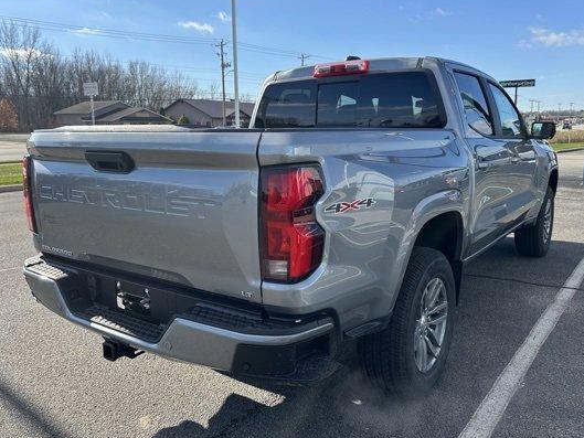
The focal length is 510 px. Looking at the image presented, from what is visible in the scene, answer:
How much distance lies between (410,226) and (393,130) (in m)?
0.53

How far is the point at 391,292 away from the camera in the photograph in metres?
2.57

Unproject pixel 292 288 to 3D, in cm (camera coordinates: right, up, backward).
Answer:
(0, -28, -207)

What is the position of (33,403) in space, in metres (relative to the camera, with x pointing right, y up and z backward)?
(-1.51, -1.08, -2.98)

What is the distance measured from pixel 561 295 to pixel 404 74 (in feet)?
8.92

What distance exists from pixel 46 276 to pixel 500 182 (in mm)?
3461

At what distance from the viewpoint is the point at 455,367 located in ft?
11.1

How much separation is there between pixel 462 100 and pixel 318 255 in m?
2.25

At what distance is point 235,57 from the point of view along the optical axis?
18.7m

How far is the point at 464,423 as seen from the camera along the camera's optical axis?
8.99ft

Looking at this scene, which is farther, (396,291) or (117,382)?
(117,382)

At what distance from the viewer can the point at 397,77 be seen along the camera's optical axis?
3.73 metres

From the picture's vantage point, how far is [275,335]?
207cm

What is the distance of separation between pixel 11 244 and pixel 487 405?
628 cm

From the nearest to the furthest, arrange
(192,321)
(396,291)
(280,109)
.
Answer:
(192,321) < (396,291) < (280,109)

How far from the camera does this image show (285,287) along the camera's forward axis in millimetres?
2071

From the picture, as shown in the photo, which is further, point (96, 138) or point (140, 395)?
point (140, 395)

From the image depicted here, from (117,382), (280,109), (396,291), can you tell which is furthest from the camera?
(280,109)

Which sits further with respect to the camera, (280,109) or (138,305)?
(280,109)

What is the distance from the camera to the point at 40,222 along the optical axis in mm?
3031

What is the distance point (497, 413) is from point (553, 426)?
0.28 meters

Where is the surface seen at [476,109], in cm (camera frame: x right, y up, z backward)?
(147, 87, -403)

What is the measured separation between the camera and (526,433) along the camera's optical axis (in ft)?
8.66
